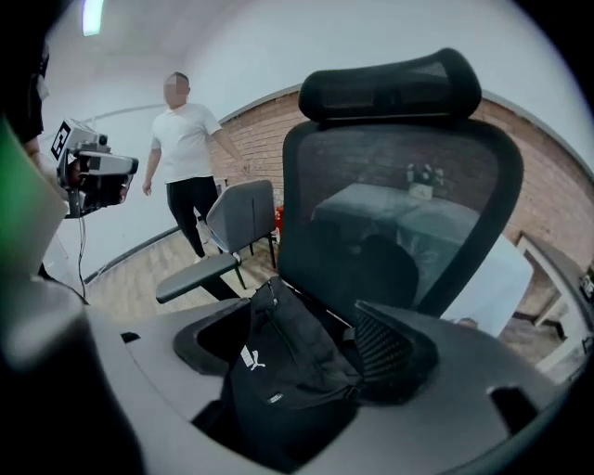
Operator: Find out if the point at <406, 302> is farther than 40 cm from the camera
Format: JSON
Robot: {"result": false}
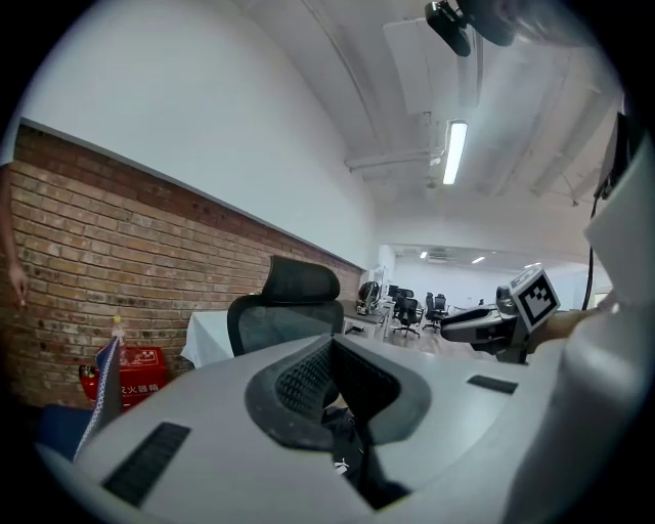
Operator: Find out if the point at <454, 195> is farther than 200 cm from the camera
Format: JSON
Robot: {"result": true}
